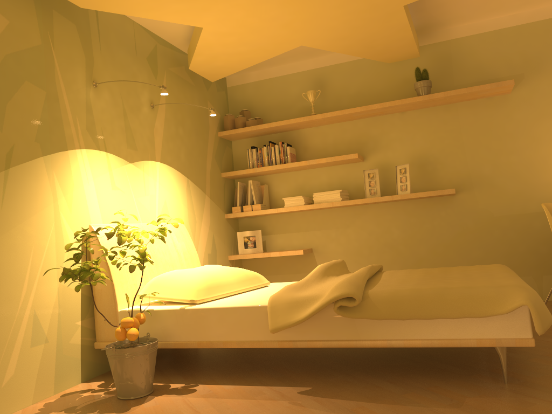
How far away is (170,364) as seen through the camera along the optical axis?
9.64 feet

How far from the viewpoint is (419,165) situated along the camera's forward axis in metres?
4.27

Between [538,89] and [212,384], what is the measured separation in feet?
11.4

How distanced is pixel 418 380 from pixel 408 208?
228 centimetres

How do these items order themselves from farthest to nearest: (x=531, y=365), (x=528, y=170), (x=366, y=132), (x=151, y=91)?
1. (x=366, y=132)
2. (x=528, y=170)
3. (x=151, y=91)
4. (x=531, y=365)

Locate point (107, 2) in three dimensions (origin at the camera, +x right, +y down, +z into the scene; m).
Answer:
(-0.97, -1.18, 2.76)

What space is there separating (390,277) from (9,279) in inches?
79.0

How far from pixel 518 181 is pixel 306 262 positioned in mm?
1980

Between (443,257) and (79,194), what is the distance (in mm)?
2994

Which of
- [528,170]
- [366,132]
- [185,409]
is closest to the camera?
[185,409]

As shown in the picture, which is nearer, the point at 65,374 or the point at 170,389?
the point at 170,389

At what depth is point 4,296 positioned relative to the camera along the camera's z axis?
2297 mm

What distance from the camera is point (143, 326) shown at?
8.71 feet

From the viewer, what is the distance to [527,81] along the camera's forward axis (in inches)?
157

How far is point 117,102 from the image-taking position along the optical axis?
10.7 feet

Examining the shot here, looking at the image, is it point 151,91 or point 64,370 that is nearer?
point 64,370

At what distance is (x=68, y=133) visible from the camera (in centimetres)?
280

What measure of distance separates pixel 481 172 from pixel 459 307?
2376mm

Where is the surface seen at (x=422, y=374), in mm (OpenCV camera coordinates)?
(701, 804, 2289)

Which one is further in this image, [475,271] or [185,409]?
[475,271]

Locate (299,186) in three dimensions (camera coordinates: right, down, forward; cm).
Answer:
(23, -20, 465)

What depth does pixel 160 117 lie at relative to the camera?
3.73m

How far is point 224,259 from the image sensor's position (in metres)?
4.49
